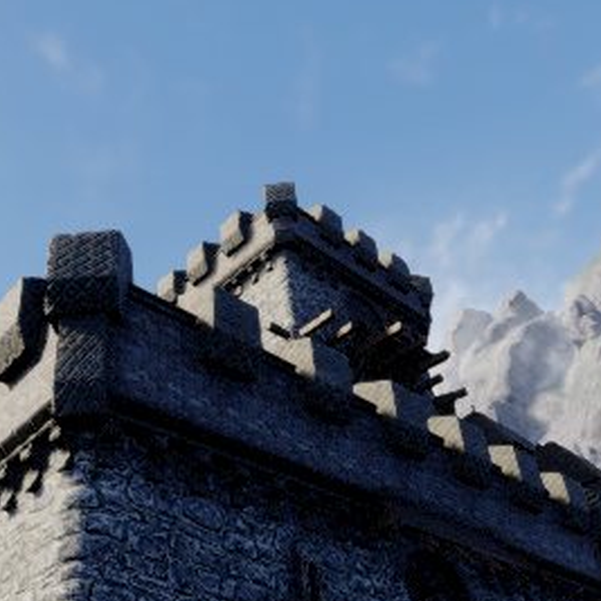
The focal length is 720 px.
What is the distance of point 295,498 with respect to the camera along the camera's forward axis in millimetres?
15138

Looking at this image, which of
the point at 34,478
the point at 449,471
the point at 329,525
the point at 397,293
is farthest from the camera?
the point at 397,293

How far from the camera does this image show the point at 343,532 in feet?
50.9

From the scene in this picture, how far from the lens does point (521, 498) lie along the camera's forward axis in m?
21.5

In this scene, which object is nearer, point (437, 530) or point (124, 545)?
point (124, 545)

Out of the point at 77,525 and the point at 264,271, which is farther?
the point at 264,271

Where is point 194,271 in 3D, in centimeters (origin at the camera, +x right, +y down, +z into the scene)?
(-526, -124, 3545)

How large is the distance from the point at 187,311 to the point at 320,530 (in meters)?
5.52

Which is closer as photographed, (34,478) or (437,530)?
(34,478)

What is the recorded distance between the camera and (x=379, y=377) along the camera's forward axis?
32059mm

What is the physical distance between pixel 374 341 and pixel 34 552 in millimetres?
20647

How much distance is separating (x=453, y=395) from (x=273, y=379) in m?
19.9

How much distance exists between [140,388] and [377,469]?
6895 millimetres

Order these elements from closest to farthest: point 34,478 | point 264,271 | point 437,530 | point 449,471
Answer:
point 34,478 < point 437,530 < point 449,471 < point 264,271

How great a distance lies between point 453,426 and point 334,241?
50.3ft

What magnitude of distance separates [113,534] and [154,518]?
3.09 feet

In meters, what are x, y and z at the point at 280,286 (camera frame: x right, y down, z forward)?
(-0.97, -0.39, 31.29)

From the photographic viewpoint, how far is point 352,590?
14.9 metres

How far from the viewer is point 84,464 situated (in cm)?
1183

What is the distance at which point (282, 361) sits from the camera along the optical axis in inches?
663

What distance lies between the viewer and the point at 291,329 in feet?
97.1

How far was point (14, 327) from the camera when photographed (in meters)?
14.0

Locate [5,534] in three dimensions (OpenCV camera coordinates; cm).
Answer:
(-555, 439, 1260)
